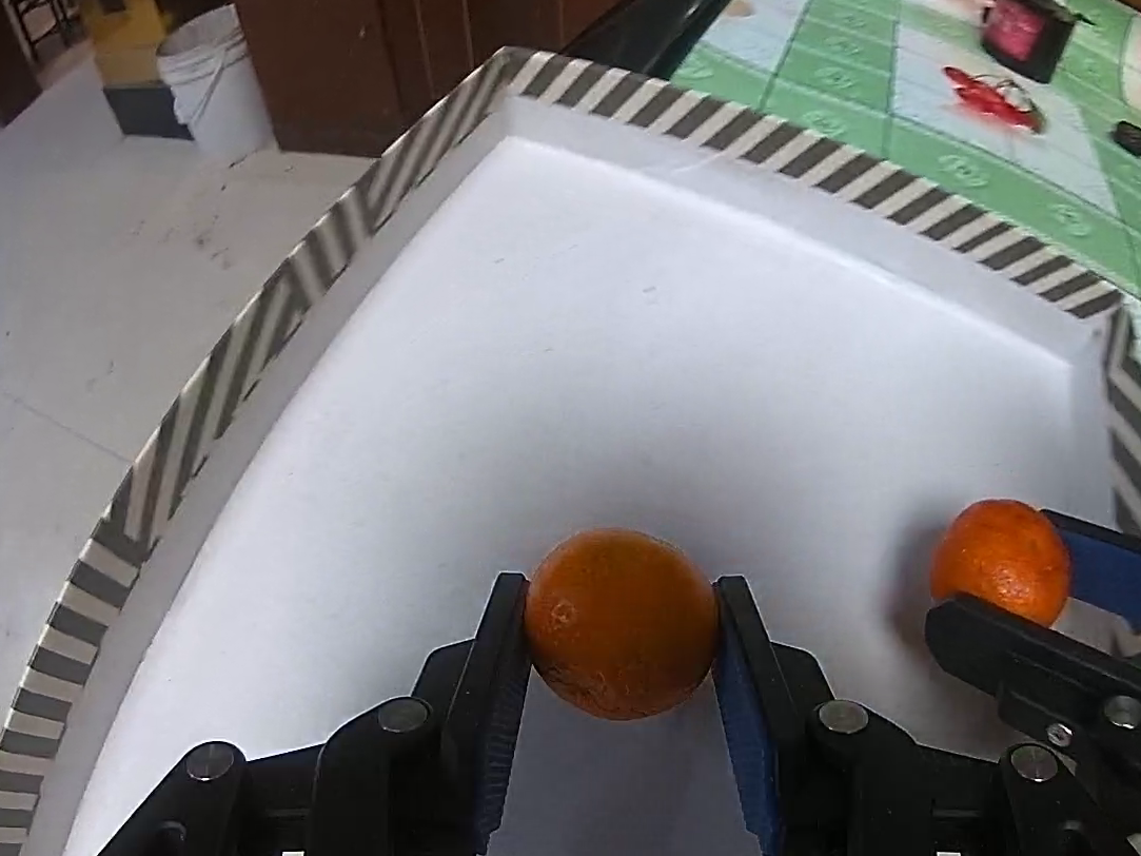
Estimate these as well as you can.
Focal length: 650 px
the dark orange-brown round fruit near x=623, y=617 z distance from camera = 4.0 in.
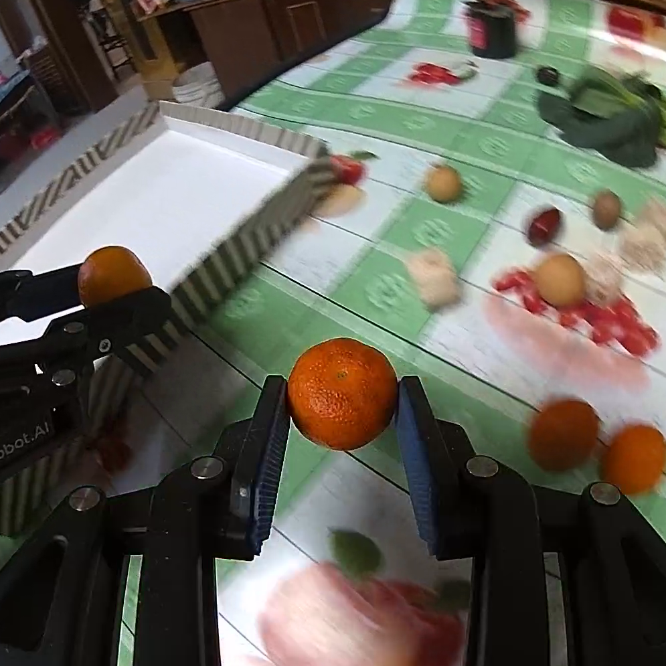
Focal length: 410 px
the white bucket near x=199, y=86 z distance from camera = 66.2 in.
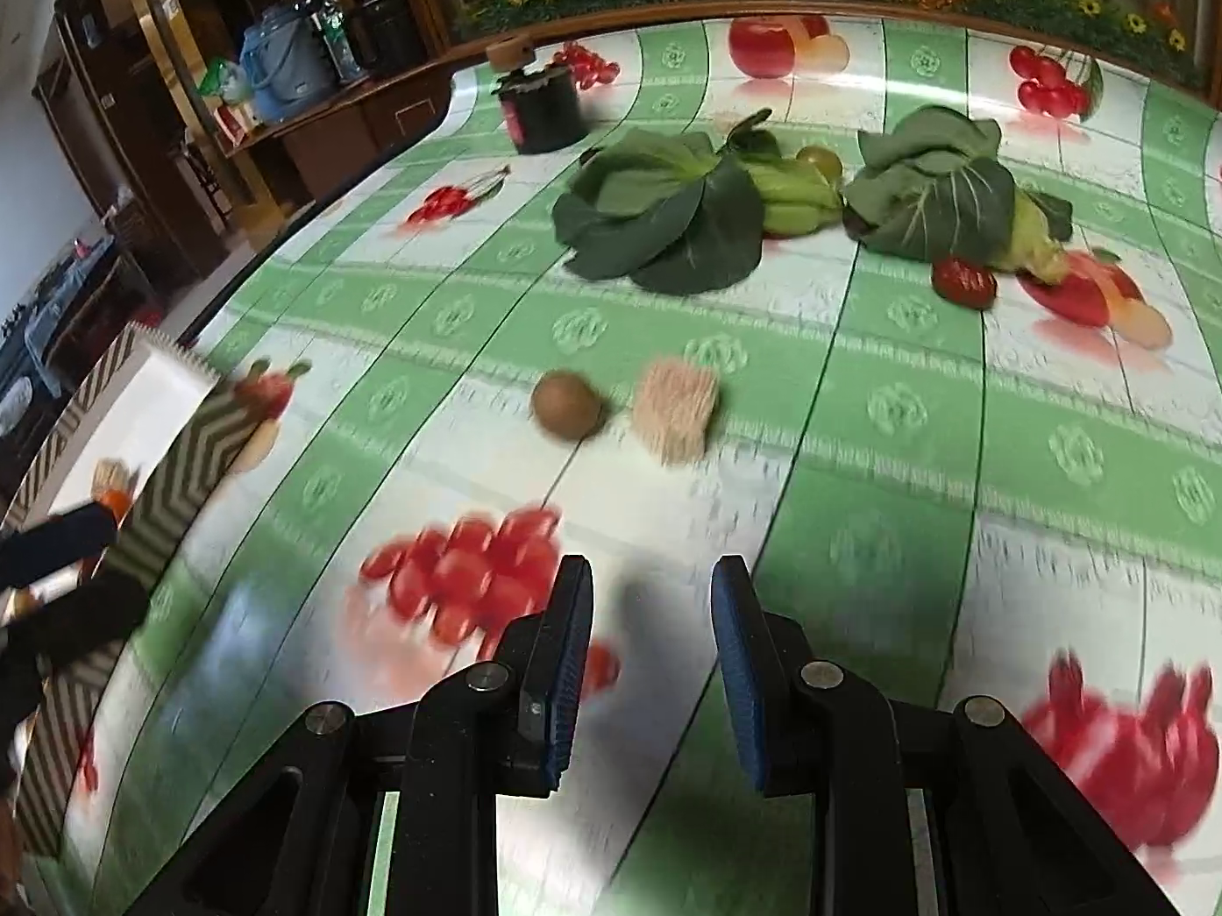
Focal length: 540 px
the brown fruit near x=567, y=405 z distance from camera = 6.7 in.
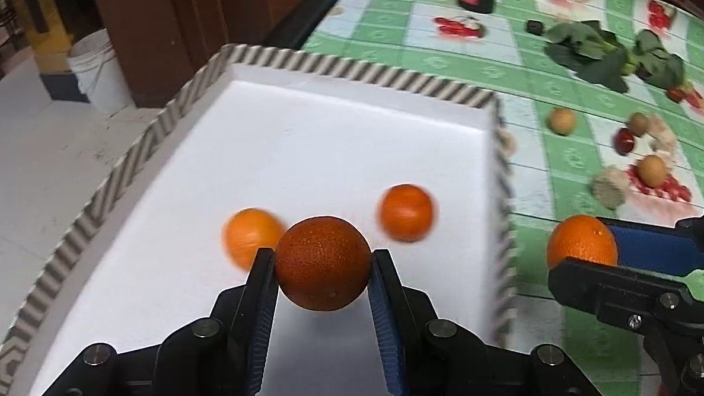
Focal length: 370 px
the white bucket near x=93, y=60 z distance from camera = 56.5 in.
